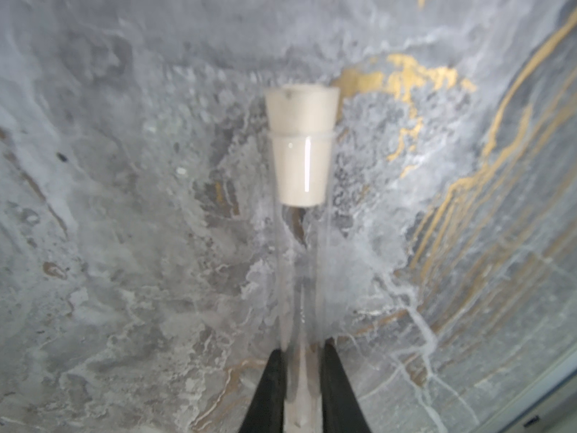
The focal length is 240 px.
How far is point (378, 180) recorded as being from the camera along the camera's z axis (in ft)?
0.204

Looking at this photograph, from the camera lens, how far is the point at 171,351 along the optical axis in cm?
10.5

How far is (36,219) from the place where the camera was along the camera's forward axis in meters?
0.084

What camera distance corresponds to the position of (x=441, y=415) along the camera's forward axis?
99 millimetres

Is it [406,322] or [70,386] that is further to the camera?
[70,386]

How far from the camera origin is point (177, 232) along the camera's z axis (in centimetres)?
7.8

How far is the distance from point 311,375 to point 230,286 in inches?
1.54

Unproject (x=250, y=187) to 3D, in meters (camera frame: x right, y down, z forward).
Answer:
(-0.010, -0.007, 0.068)

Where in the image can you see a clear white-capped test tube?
(301,240)

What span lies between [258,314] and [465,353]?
7.6cm

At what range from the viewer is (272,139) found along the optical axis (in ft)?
0.201

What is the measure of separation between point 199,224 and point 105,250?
0.122 ft

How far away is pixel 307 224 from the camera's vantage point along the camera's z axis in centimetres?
7.0

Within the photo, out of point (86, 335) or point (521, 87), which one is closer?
point (521, 87)

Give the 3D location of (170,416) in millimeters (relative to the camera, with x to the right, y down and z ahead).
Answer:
(-62, 100, 130)

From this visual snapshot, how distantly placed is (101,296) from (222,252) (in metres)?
0.055

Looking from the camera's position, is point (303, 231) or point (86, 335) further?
point (86, 335)

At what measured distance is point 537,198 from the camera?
58 mm
